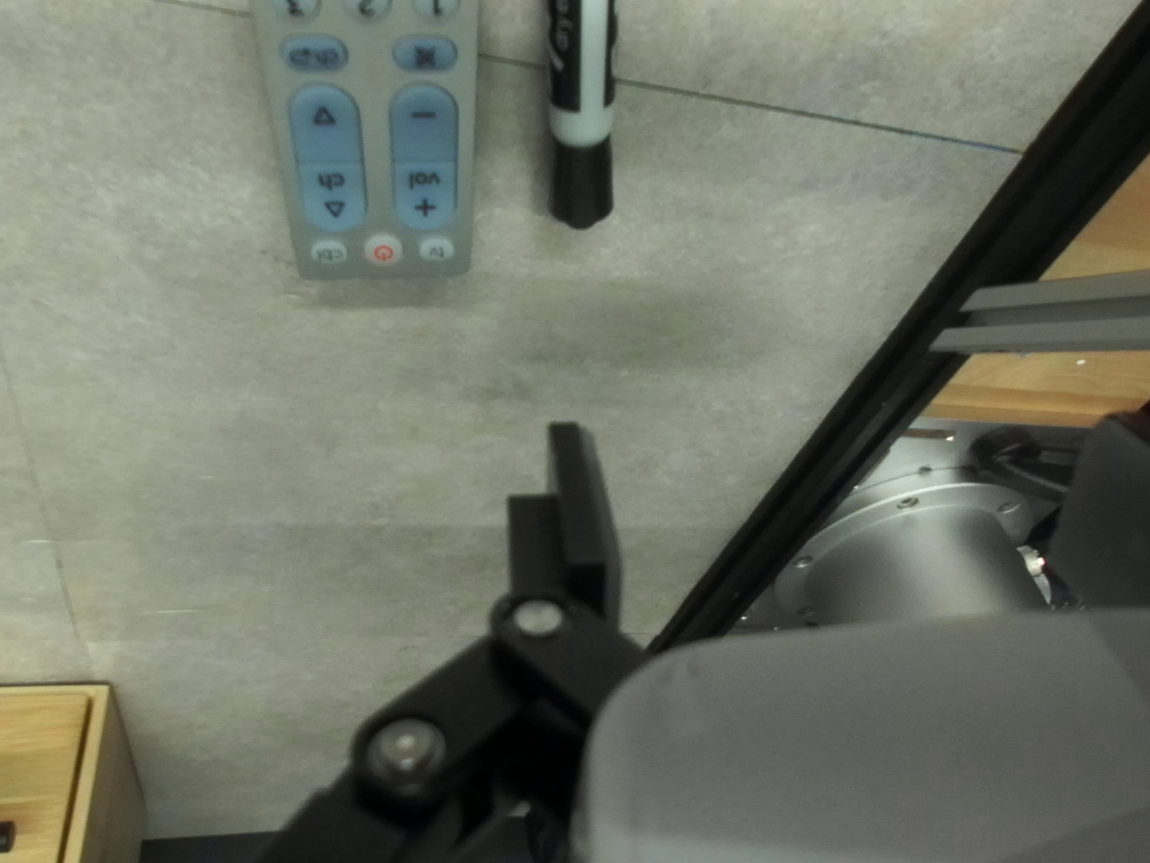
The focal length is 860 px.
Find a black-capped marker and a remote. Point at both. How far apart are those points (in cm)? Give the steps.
Black-capped marker: at (580, 128), depth ~ 21.2 cm
Remote: at (383, 145), depth ~ 20.3 cm
Offset across the image ~ 4.8 cm
Depth offset = 21.2 - 20.3 = 0.9 cm
Total distance = sqrt(offset across the image**2 + depth offset**2) = sqrt(4.8**2 + 0.9**2) = 4.9 cm
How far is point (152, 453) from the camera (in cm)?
30.9
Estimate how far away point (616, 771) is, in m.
0.072
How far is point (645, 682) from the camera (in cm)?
8.0
